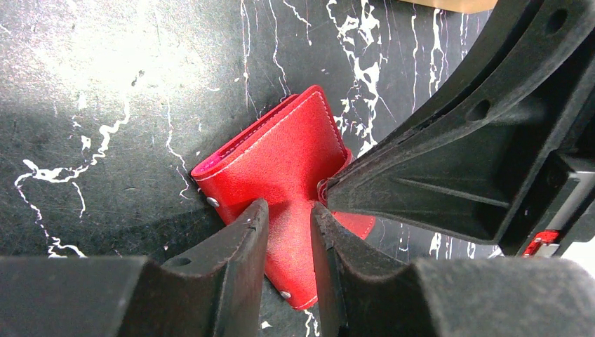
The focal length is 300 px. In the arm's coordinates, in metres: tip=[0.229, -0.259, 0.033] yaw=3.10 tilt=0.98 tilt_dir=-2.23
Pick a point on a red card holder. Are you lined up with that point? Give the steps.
Red card holder: at (273, 165)
Where the gripper would land if lowered vertically: (278, 204)
Gap right in the image: about -0.004 m
Gap up in the image: about 0.021 m
Image right, in the arm's axes = (cos(yaw), sin(yaw)) = (cos(3.10), sin(3.10)) = (-0.999, 0.042)
Image up, in the arm's axes = (-sin(yaw), cos(yaw)) = (-0.042, -0.999)
Move = gap right * image right + gap up * image up = -0.004 * (-0.999, 0.042) + 0.021 * (-0.042, -0.999) = (0.003, -0.021) m
Goal = tip + move = (0.229, -0.259) + (0.003, -0.021) = (0.232, -0.280) m
Length of the move = sqrt(0.003^2 + (-0.021)^2) = 0.021 m
Lined up (within 0.02 m)? 0.021 >= 0.02, so no
